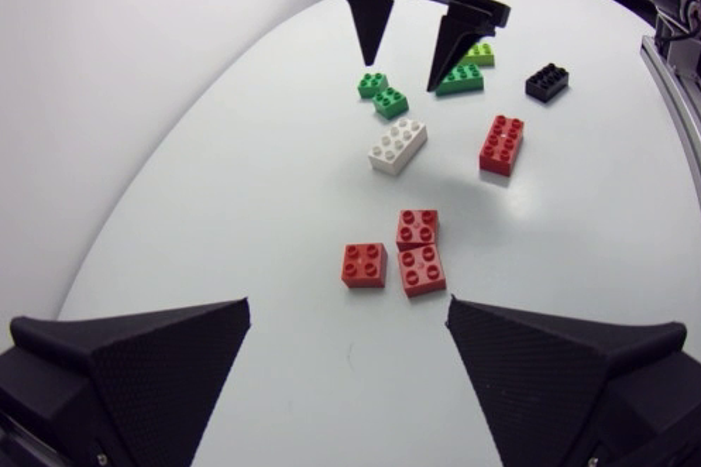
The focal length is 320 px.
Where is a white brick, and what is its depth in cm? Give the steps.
Location: (397, 147)
Opposite edges: (385, 134), (411, 157)
Span in the image = sqrt((411 - 385)^2 + (157 - 134)^2) = 35 px
Real span: about 3.6 cm
Distance = focal length * real span / span in the image = 320 * 3.6 / 35 = 32.9 cm
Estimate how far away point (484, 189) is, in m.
0.272
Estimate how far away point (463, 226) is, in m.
0.261
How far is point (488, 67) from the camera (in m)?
0.371
